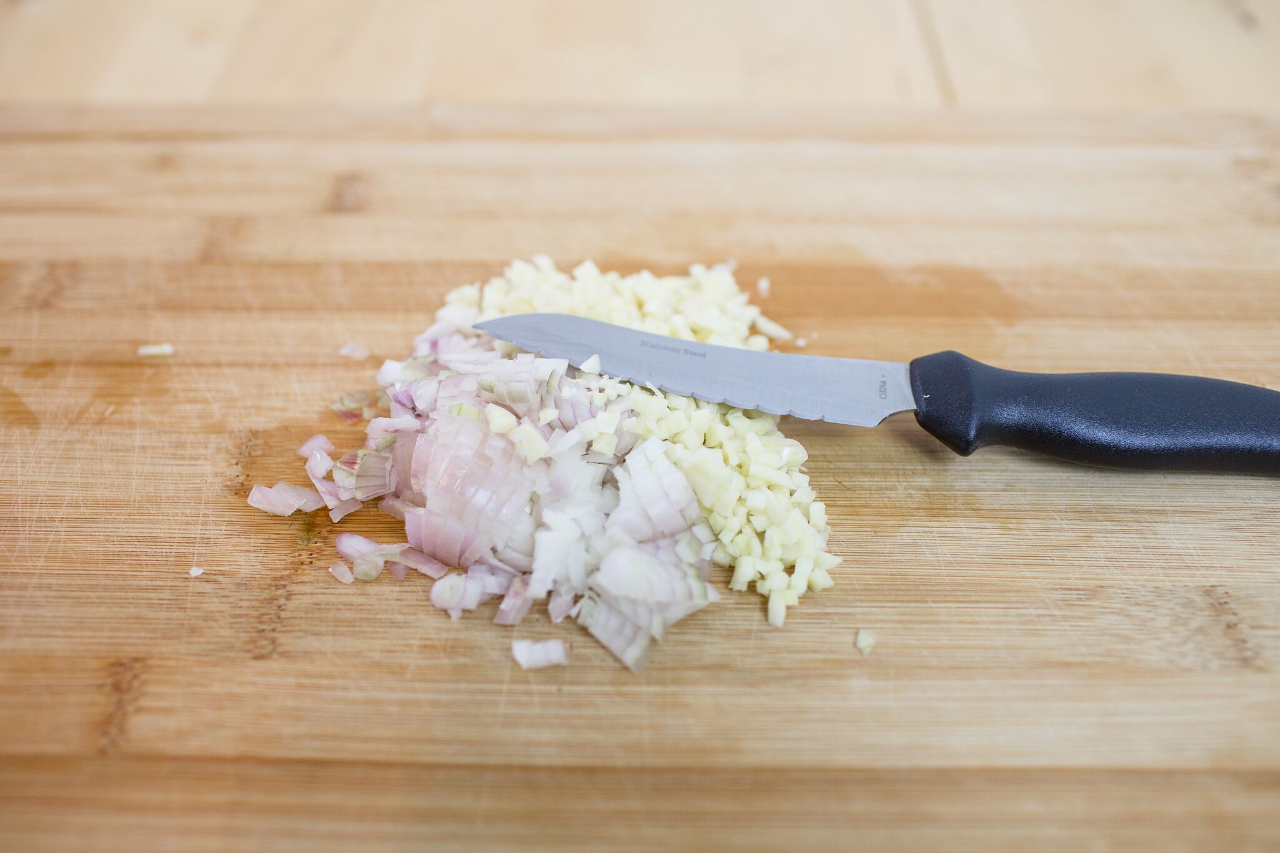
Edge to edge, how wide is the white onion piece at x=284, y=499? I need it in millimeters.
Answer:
7 mm
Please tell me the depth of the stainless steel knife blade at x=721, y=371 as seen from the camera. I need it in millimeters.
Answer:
245 mm
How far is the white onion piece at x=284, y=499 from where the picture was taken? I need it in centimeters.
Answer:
24.0 cm
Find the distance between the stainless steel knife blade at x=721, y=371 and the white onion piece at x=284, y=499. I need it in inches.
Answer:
4.3 in
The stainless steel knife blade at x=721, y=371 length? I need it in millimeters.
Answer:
107 mm
